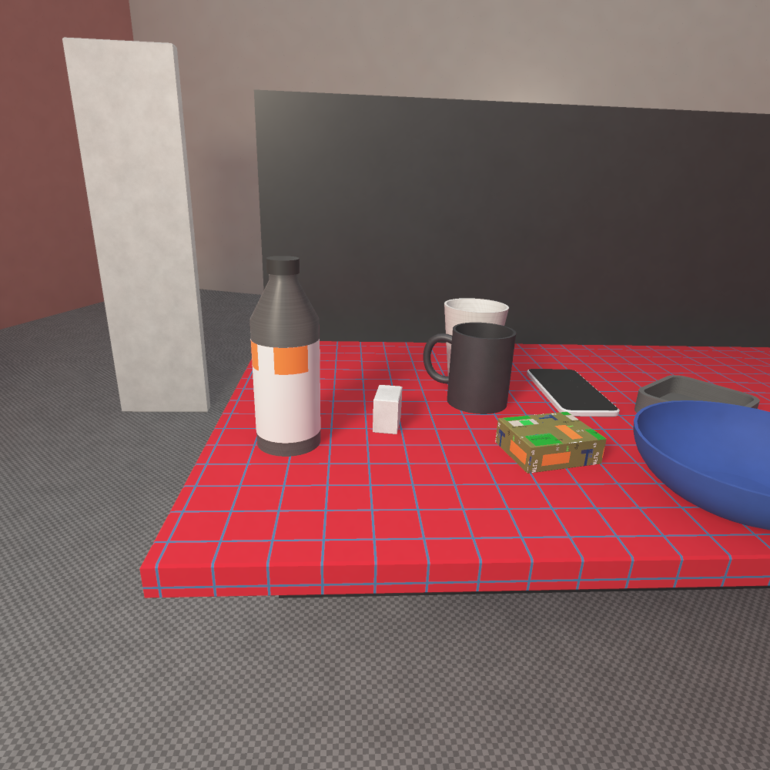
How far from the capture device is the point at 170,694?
999 millimetres

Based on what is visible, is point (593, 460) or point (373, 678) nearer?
point (593, 460)

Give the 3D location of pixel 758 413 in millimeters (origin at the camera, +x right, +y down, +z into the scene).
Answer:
(374, 29, 532)

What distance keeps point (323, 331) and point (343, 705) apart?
0.70 m

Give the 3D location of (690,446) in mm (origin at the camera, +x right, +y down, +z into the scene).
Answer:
(310, 62, 539)

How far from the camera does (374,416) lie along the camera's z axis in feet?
1.87

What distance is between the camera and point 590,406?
2.122 ft

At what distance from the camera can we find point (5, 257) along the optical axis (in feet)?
10.30

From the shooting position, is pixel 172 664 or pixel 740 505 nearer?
pixel 740 505

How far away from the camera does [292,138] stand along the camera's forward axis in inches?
34.88

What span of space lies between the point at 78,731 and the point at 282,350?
0.89 meters

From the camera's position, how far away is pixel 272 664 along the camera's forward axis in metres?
1.07

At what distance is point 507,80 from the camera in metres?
3.35

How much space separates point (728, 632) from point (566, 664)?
405 millimetres

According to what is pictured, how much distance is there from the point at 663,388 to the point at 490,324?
24.6 cm

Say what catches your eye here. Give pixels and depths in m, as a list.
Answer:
- bottle [286,363]: 0.488 m
- block [387,409]: 0.565 m

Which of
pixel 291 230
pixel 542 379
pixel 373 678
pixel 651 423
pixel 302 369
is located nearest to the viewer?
pixel 302 369

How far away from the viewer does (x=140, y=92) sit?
174.6 centimetres
